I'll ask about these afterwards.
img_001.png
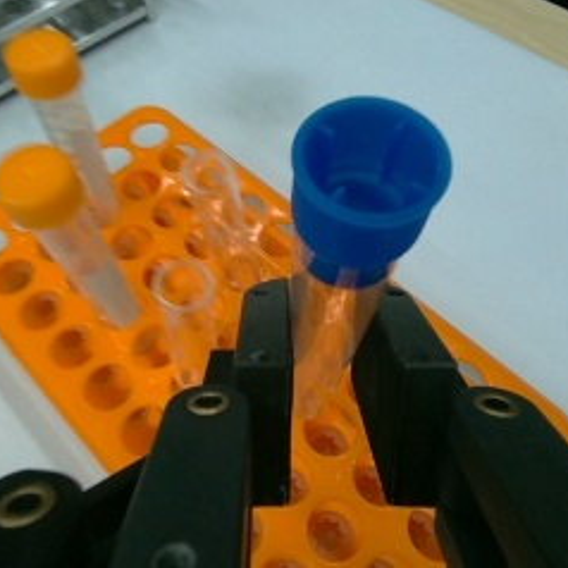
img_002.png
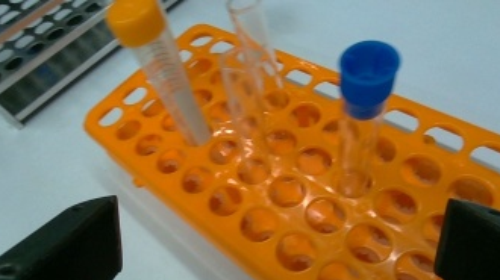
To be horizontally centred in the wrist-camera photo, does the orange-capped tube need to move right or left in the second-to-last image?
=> Right.
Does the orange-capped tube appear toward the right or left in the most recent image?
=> Left.
